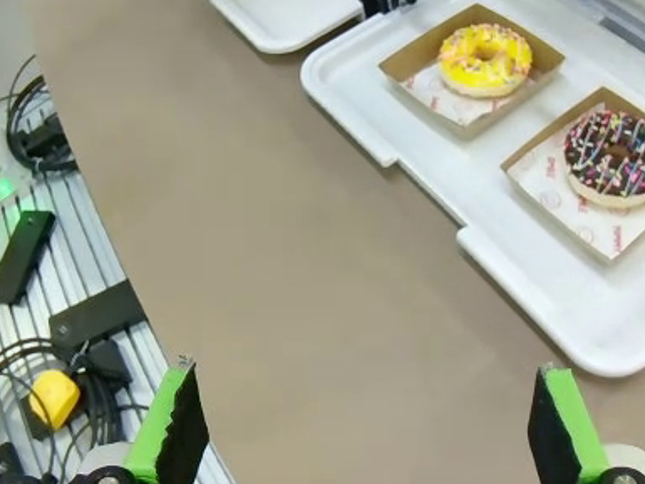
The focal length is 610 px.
- If the robot grabbed at the view's centre and missed the yellow donut, on which side of the yellow donut did that attempt land, left or right?
a) right
b) left
- b
- For a grab at the centre of this view, which way should the robot correct to get the yellow donut, left or right?
a) left
b) right
- b
